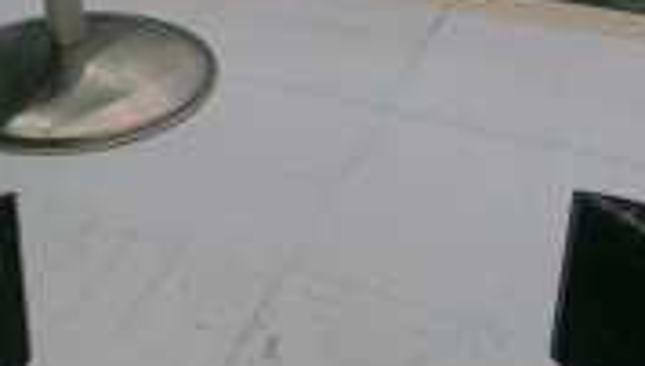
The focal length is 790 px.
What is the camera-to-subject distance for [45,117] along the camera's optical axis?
34.8 cm

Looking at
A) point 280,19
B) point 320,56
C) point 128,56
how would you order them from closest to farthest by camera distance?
1. point 128,56
2. point 320,56
3. point 280,19

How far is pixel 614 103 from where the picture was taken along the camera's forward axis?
0.403 meters

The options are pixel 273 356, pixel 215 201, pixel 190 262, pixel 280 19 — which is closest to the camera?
pixel 273 356

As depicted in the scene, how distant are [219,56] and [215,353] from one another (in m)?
0.211

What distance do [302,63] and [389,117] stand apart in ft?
0.214

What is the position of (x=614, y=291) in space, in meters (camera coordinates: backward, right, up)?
(-0.095, 0.033, -0.013)

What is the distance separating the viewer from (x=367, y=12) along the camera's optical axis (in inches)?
18.77

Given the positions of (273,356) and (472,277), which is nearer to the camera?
(273,356)

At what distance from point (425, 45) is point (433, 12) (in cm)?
4.6

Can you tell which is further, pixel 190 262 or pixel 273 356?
pixel 190 262

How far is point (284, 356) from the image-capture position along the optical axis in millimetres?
251

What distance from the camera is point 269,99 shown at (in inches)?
15.15

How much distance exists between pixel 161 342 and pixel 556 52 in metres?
0.287

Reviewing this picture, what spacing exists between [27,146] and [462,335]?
0.198 m

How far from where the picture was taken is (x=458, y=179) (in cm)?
34.0

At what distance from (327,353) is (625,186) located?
161 millimetres

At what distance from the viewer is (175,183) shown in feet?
1.061

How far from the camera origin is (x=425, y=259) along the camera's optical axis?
0.971 feet

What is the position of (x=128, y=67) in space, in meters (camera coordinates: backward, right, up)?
(-0.383, -0.096, 0.057)

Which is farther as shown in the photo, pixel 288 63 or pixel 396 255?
pixel 288 63

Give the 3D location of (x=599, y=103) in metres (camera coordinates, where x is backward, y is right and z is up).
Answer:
(-0.402, 0.131, 0.038)

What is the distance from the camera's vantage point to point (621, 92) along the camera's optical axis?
0.412 metres
